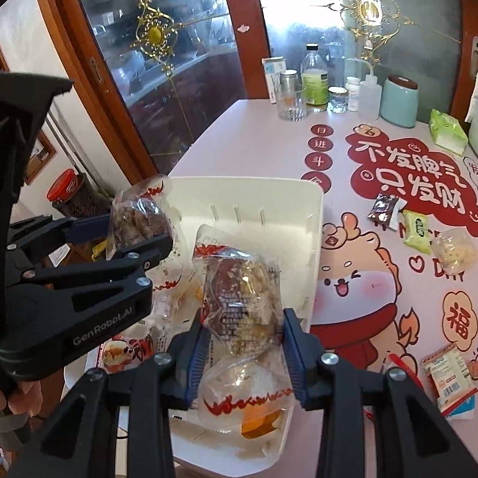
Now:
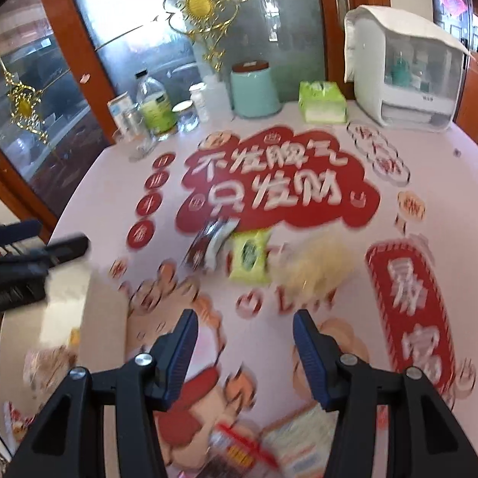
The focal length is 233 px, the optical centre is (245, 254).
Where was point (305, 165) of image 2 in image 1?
[440, 178]
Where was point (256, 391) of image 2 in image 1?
[419, 330]
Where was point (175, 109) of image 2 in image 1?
[331, 89]
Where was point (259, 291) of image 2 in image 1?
[422, 257]
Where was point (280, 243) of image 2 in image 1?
[433, 228]
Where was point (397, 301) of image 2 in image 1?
out of view
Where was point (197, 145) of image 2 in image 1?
[352, 128]
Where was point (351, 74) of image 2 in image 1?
[470, 117]
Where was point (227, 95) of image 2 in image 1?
[380, 97]
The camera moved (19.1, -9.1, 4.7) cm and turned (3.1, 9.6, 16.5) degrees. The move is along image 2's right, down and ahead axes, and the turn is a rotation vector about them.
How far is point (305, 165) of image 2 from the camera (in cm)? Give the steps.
Match in image 1: (440, 178)
Lens distortion: too large to triangulate
Depth by eye: about 36.8 cm
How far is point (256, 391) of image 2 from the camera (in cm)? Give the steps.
Match in image 1: (419, 330)
Lens distortion: too large to triangulate
Depth by eye: about 20.8 cm
